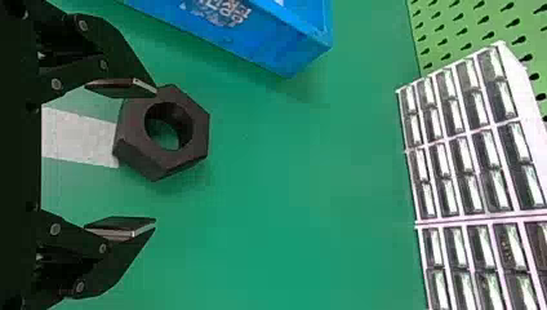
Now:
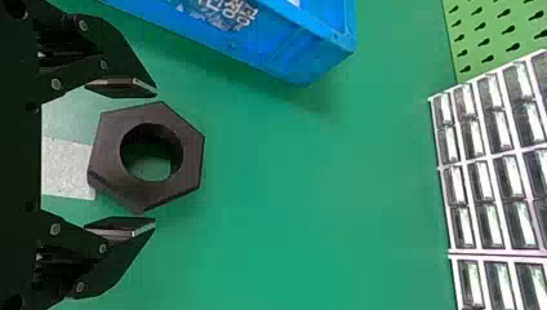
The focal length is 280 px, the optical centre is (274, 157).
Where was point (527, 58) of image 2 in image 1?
[474, 55]
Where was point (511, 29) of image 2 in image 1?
[464, 30]
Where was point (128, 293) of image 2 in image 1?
[149, 246]
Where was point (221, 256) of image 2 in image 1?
[224, 219]
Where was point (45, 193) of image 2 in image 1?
[76, 162]
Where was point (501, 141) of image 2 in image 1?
[455, 125]
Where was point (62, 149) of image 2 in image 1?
[89, 125]
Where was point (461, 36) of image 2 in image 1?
[423, 37]
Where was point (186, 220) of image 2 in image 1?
[194, 188]
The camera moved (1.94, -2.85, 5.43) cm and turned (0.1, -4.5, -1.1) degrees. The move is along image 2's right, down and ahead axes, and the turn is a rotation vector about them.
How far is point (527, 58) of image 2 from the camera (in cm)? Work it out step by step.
Match in image 1: (474, 55)
Lens distortion: small
Without the rotation = (474, 55) rotated by (-0.1, 4.5, 1.1) degrees = (511, 53)
Disparity in x = 511 − 527 = -16 px
Pixels from centre = 511 − 274 = 237 px
Depth = (focal length × move right − pixels from centre × move ahead) / disparity = (280 × 1.94 − 237 × 5.43) / (-16) = (543.2 − 1286.91) / (-16) = -743.71 / (-16) = 46.5 cm
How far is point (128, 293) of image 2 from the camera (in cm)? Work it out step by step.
Match in image 1: (149, 246)
Lens distortion: small
Without the rotation = (149, 246) rotated by (-0.1, 4.5, 1.1) degrees = (173, 242)
Disparity in y = 242 − 293 = -51 px
Pixels from centre = 242 − 157 = 85 px
Depth = (focal length × move down − pixels from centre × move ahead) / disparity = (280 × (-2.85) − 85 × 5.43) / (-51) = (-798 − 461.55) / (-51) = -1259.55 / (-51) = 24.7 cm
